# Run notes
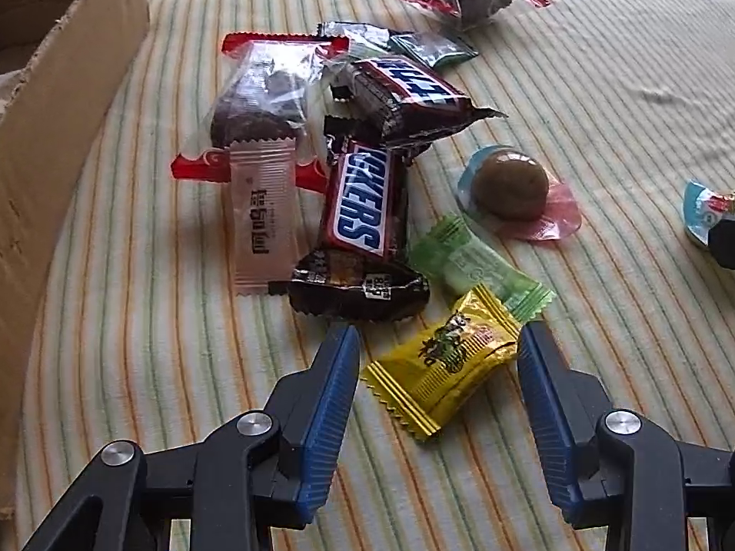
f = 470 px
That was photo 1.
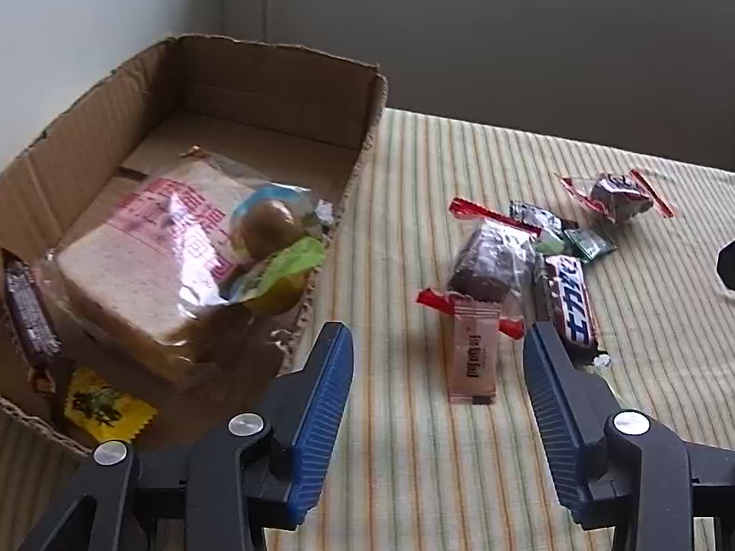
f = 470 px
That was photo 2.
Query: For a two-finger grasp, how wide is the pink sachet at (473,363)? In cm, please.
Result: 2.1 cm
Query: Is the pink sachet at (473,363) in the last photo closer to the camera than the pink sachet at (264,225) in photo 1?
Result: no
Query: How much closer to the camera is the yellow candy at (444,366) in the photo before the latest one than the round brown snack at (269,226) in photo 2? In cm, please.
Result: 6.2 cm
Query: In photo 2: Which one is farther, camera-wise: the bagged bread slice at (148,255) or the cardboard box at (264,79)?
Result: the cardboard box
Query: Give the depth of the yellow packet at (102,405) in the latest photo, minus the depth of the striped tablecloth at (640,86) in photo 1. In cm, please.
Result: -10.3 cm
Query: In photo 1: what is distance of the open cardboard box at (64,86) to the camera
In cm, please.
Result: 12.5 cm
